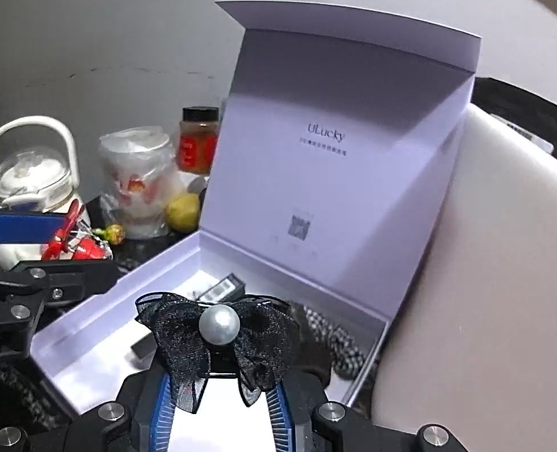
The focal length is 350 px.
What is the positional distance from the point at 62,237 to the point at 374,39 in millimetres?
274

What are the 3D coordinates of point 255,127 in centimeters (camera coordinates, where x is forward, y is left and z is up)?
(33.0, 2.0, 9.6)

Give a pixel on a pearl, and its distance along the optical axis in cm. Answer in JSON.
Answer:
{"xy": [223, 327], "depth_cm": 9.1}

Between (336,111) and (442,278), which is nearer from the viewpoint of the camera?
(442,278)

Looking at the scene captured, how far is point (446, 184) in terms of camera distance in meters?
0.258

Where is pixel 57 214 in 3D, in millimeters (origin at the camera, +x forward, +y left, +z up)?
(166, 122, 8)

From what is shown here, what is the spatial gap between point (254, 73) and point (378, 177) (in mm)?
156

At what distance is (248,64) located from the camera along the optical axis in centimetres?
32.4

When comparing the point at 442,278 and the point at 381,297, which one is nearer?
the point at 442,278

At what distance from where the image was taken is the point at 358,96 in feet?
0.923

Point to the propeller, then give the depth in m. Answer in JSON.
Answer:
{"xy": [66, 234], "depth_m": 0.154}

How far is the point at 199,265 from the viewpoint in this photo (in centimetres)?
39.3

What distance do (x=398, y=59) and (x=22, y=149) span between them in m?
0.972

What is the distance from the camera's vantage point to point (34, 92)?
0.666 m

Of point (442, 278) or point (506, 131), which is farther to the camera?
point (442, 278)

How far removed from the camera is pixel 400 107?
26.6 cm

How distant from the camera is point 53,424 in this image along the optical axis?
0.684 feet

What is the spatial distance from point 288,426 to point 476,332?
16.0 centimetres

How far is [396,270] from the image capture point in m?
0.286
